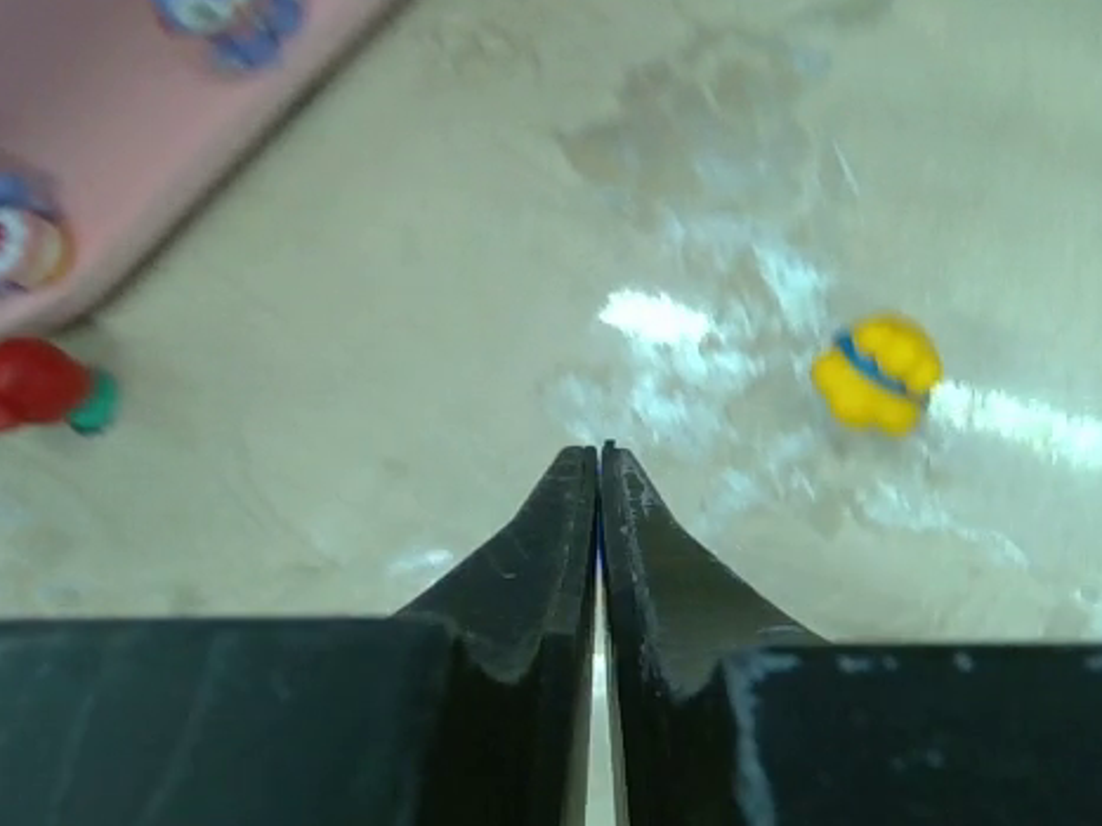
From this vantage point, how far off is the red toy located at (27, 378)?
The depth is 0.313 metres.

depth from camera for the yellow chick figurine located at (876, 378)
That's 0.228 metres.

How wide is the yellow chick figurine located at (876, 378), for grasping purposes?
0.030 metres, roughly.

